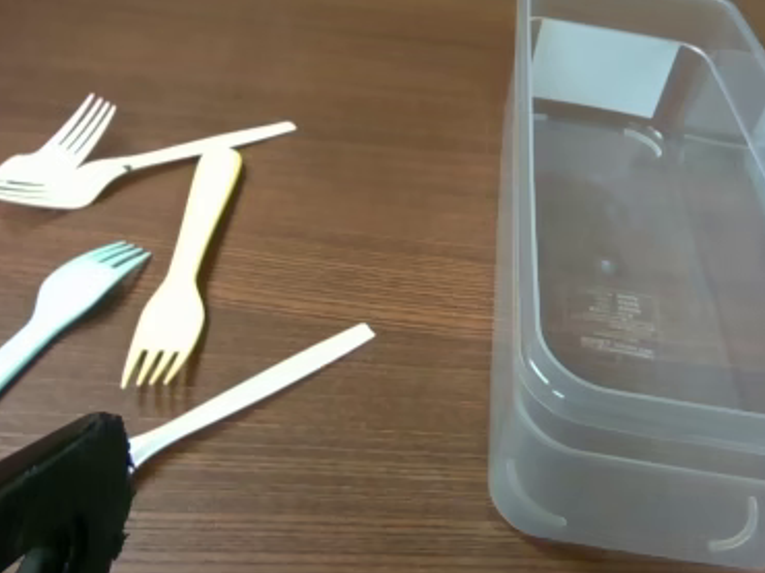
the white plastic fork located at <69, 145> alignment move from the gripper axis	Left: 20.6 cm / down: 5.5 cm
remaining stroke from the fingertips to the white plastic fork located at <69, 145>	26.5 cm
